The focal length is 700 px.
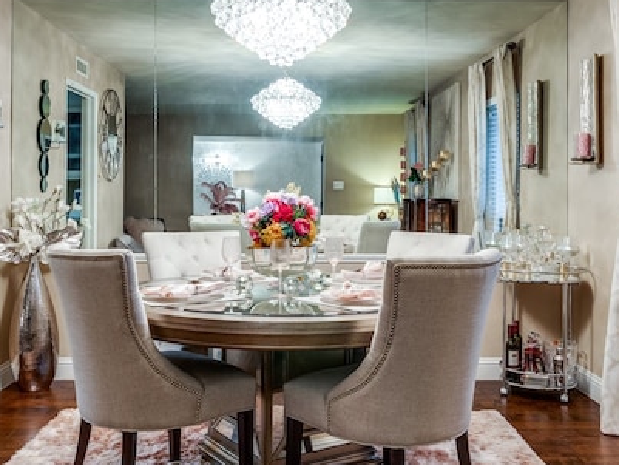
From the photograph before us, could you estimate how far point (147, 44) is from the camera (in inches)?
181

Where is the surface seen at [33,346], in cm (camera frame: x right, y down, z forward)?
(-166, 68, 419)

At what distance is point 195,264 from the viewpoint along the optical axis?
152 inches

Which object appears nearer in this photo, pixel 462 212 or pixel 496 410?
pixel 496 410

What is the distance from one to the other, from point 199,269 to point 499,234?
1.93 meters

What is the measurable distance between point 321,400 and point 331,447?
560 millimetres

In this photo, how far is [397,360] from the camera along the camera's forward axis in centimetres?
225

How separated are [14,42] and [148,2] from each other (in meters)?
0.90

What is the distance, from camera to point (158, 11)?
4.47 metres

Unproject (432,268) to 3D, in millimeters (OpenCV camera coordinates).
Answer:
(379, 108, 2167)

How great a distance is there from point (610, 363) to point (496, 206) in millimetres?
1483

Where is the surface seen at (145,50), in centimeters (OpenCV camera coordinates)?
(-109, -122, 462)

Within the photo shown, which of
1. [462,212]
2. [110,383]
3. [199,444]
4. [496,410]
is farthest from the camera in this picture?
[462,212]

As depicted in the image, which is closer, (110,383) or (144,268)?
(110,383)

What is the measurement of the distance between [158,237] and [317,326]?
1.68 m

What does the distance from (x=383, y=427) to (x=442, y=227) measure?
8.66 ft

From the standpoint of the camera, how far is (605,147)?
396 centimetres

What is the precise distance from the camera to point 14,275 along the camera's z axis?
14.8 ft

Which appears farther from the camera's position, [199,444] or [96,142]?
[96,142]

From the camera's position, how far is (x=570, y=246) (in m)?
4.41

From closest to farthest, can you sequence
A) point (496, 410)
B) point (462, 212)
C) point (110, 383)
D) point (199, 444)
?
point (110, 383) → point (199, 444) → point (496, 410) → point (462, 212)

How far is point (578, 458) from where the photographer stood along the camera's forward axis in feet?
10.7

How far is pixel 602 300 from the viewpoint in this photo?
158 inches
